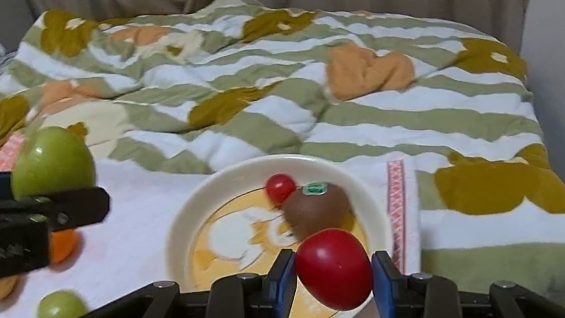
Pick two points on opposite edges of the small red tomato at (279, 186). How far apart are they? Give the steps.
Actual size ≈ 3.0 cm
Edge pixels: (269, 199), (289, 176)
Size in pixels = √((289 - 269)² + (199 - 176)²) = 30 px
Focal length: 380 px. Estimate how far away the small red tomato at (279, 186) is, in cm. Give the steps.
Depth = focal length · actual size / size in pixels = 380 · 3.0 / 30 = 38.0 cm
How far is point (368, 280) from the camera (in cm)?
13.6
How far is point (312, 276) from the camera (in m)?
0.13
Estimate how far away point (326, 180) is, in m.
0.38
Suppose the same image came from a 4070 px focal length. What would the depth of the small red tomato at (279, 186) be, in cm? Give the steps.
Depth = focal length · actual size / size in pixels = 4070 · 3.0 / 30 = 407.0 cm
